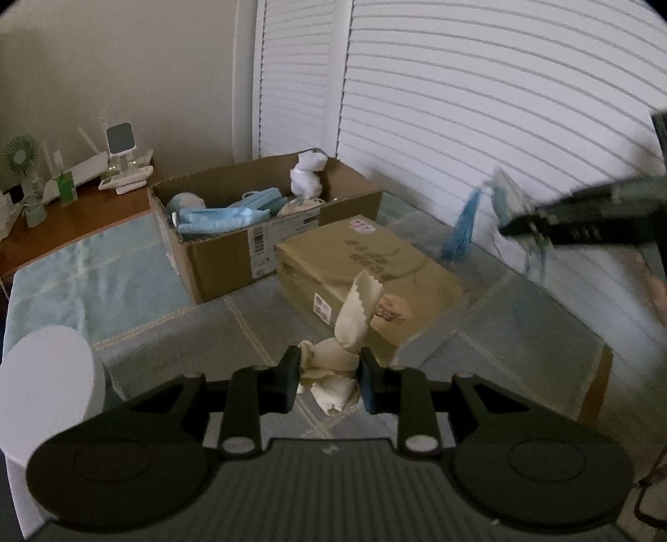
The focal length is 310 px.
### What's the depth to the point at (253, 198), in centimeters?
approximately 33.6 cm

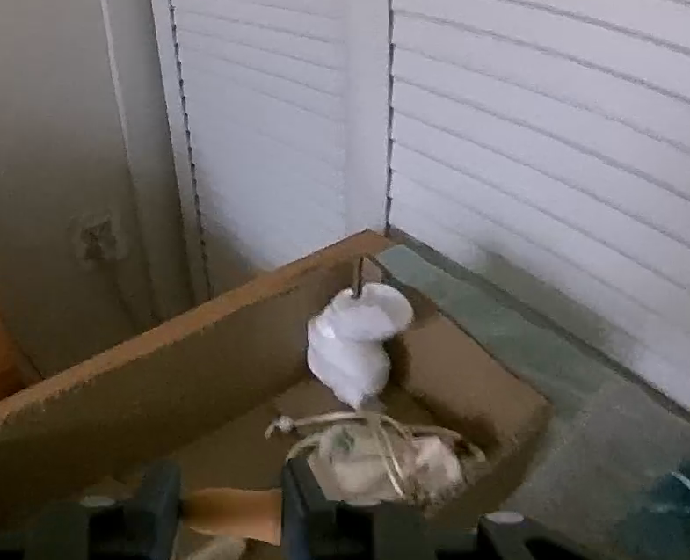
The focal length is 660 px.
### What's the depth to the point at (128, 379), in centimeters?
approximately 27.8 cm

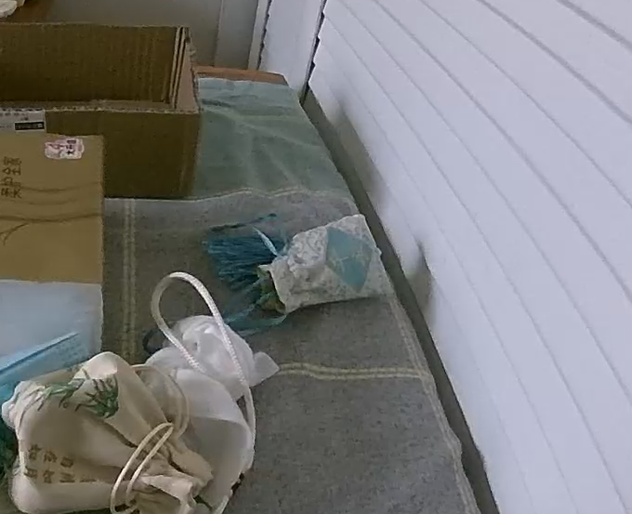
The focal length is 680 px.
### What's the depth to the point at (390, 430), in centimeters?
approximately 31.5 cm

